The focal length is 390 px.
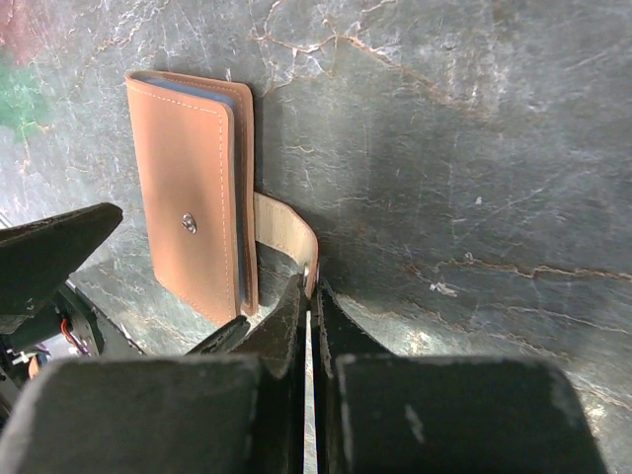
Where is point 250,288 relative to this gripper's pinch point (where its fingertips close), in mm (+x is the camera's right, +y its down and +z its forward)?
(-26, 4, 20)

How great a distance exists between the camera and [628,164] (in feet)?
0.26

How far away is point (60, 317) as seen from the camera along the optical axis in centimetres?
44.8

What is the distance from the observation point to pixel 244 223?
155 millimetres

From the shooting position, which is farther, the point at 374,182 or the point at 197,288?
the point at 197,288

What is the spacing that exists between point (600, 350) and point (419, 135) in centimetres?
7.0

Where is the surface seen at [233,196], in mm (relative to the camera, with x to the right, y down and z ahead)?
(-29, -15, 141)

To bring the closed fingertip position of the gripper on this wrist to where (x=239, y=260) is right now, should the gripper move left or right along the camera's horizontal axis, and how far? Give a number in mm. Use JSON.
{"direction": "left", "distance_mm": 29}

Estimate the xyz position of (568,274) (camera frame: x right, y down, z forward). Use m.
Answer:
(0.061, 0.009, 0.092)

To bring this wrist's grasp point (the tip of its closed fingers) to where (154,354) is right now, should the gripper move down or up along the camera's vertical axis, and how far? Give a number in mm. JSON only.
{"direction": "down", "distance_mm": 79}

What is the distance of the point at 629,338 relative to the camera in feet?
0.29

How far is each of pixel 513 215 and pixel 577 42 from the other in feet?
0.13

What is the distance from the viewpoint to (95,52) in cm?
20.8

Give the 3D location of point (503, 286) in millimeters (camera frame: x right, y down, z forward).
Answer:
(51, 13, 104)

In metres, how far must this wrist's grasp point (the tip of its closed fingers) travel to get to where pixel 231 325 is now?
0.04

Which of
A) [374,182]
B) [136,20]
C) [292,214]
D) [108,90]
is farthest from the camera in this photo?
[108,90]

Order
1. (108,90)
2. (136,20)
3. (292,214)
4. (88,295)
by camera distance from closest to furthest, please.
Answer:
(292,214)
(136,20)
(108,90)
(88,295)

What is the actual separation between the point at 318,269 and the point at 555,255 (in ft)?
0.26

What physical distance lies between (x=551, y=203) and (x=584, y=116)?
2.0 centimetres

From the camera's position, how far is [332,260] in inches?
5.65

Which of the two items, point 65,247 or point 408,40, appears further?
point 65,247

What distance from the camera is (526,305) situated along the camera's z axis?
0.333 ft

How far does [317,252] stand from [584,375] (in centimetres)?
8.7

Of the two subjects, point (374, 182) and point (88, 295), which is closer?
point (374, 182)

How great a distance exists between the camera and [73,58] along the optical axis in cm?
22.8

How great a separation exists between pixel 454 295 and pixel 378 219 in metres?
0.03

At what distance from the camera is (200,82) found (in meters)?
0.15
